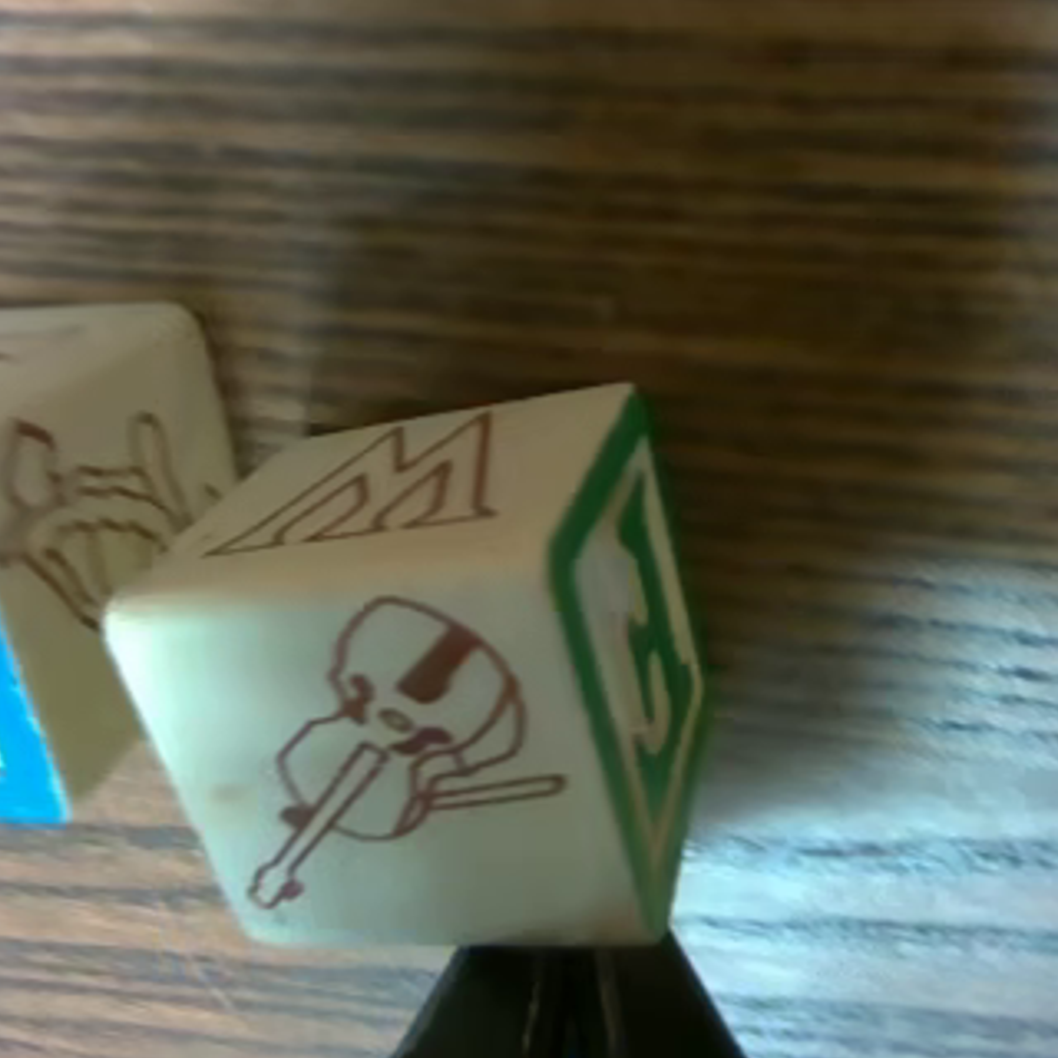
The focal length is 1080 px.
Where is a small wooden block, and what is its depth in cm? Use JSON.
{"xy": [401, 636], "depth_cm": 6.3}
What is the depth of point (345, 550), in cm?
6.5
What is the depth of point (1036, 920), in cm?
9.7
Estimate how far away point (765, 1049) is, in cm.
11.3
